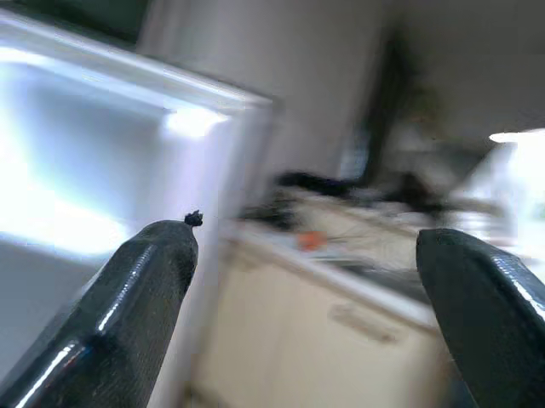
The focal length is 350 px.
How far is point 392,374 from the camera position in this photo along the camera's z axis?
87.5 centimetres

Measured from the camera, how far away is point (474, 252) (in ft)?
0.249

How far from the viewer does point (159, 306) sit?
7.4cm

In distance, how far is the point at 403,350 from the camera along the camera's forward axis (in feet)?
2.854

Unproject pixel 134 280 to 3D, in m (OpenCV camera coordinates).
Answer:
(-0.026, 0.015, 0.066)

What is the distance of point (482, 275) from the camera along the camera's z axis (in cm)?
7.1

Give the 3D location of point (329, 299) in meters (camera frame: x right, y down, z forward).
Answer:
(0.151, 0.265, 0.943)

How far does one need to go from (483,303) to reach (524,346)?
1.2 cm

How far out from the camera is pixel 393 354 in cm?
87.7

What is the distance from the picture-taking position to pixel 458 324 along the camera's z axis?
8.1cm

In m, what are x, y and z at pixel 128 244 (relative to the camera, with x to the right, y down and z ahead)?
(-0.033, 0.009, 0.078)

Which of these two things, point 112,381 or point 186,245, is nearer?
point 112,381

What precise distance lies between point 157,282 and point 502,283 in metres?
0.069

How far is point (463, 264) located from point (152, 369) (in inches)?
2.83

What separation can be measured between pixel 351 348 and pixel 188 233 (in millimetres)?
932

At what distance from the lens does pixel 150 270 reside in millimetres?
69

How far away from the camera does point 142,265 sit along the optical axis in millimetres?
69

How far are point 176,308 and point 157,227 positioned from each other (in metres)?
0.021

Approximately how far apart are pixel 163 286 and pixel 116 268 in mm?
11
